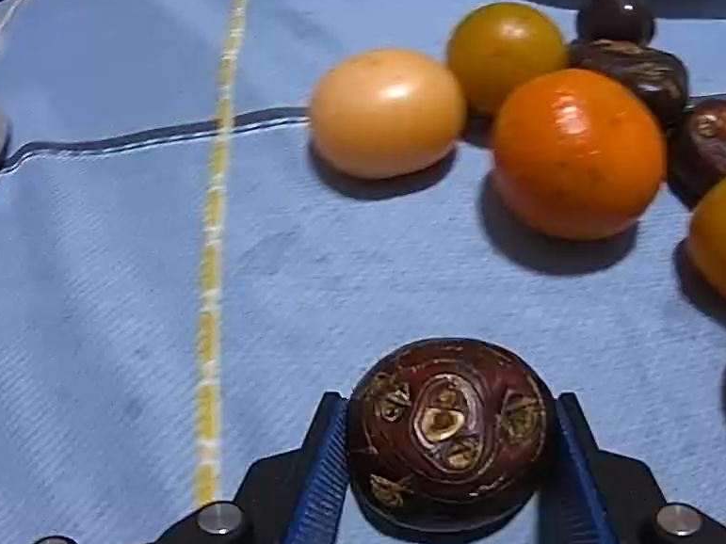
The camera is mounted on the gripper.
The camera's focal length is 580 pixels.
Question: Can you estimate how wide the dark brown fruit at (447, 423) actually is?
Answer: I'd estimate 1.6 inches.

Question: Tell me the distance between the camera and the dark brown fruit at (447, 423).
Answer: It's 4.1 inches away.

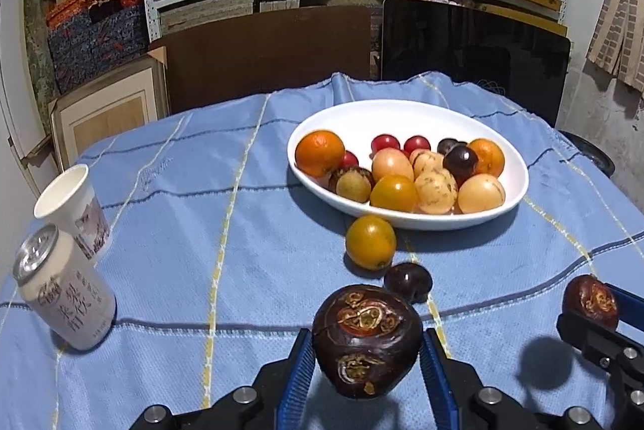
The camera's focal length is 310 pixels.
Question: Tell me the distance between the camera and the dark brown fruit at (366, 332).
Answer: It's 4.3 inches away.

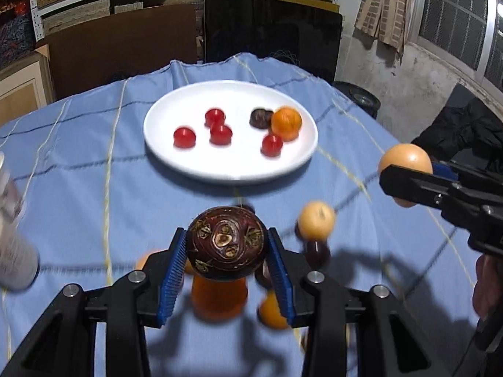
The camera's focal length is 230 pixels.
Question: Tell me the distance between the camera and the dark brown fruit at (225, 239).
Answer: It's 4.1 inches away.

